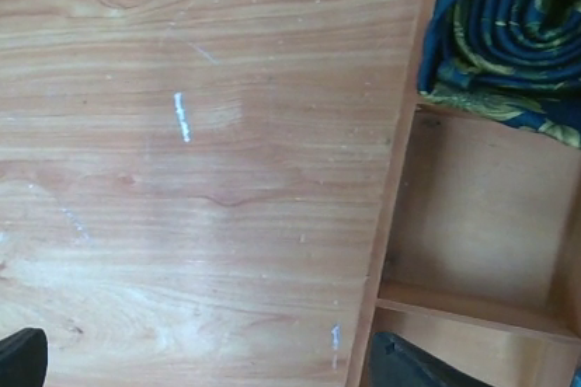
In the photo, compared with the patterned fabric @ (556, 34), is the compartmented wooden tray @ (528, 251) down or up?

down

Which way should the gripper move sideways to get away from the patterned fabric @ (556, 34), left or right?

left

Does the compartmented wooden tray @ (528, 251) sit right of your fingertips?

Yes.

